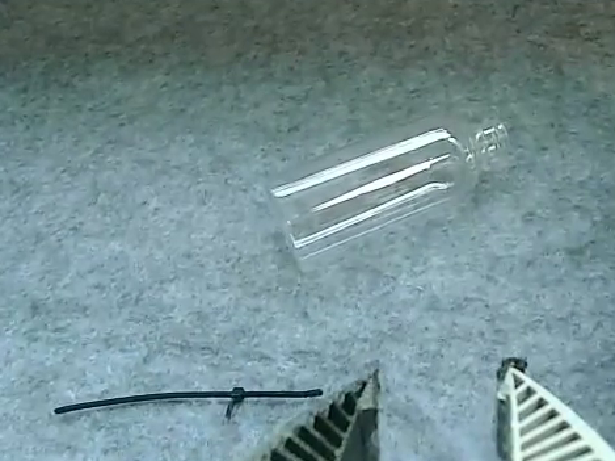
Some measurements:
real length of the bottle located at <333, 200>? Give it in centimetres.
Answer: approx. 12.3cm
